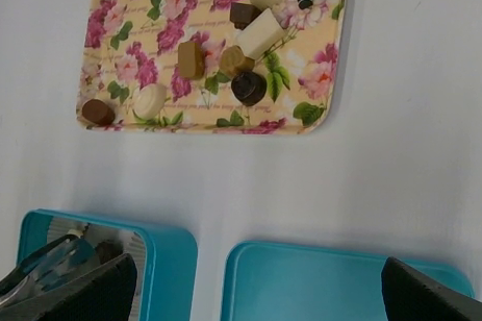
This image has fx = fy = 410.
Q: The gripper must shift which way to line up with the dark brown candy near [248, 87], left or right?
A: Left.
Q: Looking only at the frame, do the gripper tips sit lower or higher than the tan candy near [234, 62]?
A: Lower.
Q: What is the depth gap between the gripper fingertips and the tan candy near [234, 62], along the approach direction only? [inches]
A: 8.9 inches.
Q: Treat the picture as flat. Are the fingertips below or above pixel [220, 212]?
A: Below.
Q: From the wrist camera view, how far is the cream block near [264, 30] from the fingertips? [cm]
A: 23.5 centimeters.
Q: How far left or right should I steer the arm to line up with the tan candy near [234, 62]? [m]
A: Left 0.023 meters.
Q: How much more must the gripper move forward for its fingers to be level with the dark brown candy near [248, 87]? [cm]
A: 20.6 centimeters.
